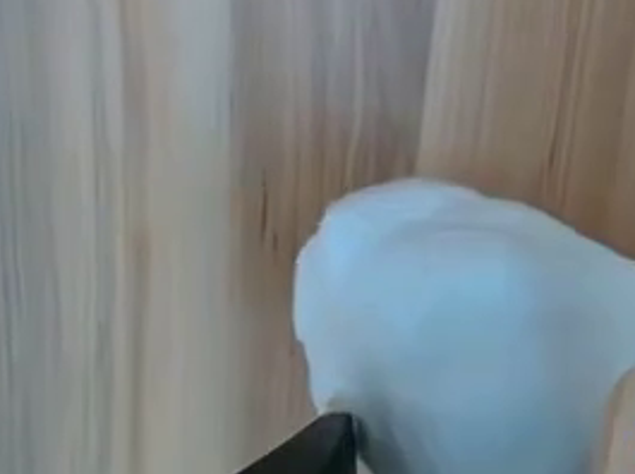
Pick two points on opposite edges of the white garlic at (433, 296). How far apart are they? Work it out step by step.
Actual span ≈ 5.5 cm
Edge pixels: (324, 211), (603, 430)
Span in pixels = √((603 − 324)² + (430 − 211)²) = 355 px
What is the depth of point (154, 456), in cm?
16.2
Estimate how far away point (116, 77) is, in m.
0.137
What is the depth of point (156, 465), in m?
0.162
